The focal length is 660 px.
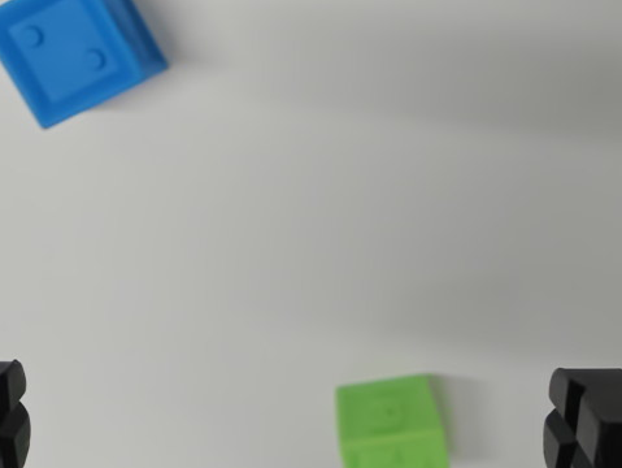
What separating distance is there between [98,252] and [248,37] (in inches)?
5.75

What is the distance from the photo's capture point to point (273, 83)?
1.107 ft

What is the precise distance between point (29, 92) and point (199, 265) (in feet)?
0.424

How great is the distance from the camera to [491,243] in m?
0.364

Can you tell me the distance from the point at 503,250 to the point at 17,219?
0.268 meters

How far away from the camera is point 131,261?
0.369 meters

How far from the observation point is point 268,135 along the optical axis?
1.135 feet

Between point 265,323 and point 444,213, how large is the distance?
0.119 metres

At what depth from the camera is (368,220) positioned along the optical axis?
360 mm

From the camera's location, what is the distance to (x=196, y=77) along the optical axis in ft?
1.104

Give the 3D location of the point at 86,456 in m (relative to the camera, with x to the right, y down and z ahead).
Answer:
(-0.138, 0.137, 0.410)

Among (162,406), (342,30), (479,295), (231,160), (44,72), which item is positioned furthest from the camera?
(162,406)

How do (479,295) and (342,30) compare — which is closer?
(342,30)

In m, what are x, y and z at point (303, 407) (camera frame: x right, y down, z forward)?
(-0.005, 0.103, 0.397)

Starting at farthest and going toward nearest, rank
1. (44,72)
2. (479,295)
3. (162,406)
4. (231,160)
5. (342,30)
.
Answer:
(162,406) > (479,295) > (231,160) > (342,30) > (44,72)

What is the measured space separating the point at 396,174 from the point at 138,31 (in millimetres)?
150

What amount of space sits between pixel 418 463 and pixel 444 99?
189mm

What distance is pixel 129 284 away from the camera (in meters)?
0.373

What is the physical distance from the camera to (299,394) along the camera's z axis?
0.395m

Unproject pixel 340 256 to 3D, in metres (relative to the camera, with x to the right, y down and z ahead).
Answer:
(0.017, 0.013, 0.367)

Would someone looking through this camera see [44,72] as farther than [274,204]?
No

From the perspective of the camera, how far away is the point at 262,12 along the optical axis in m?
0.326

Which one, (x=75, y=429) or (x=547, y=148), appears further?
(x=75, y=429)
